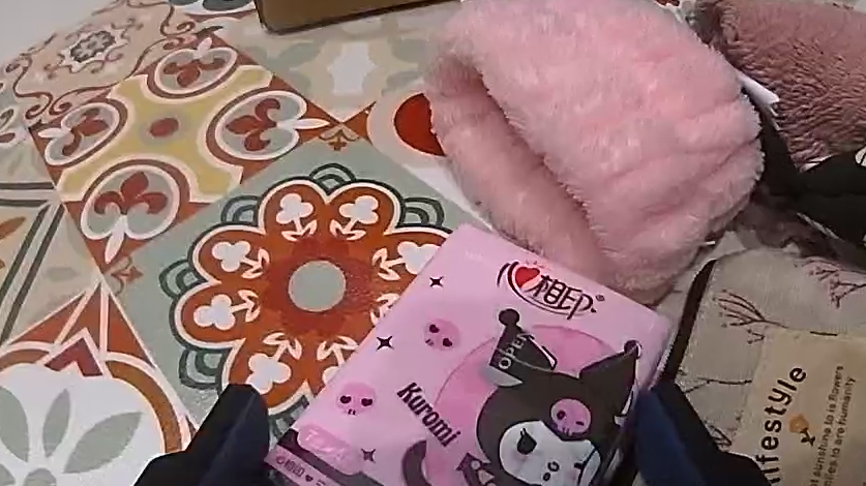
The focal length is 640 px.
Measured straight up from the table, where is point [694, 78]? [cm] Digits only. 5.1
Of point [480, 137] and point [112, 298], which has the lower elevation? point [112, 298]
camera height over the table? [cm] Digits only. 12.9
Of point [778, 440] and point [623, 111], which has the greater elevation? point [623, 111]
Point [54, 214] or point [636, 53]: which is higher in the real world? point [636, 53]
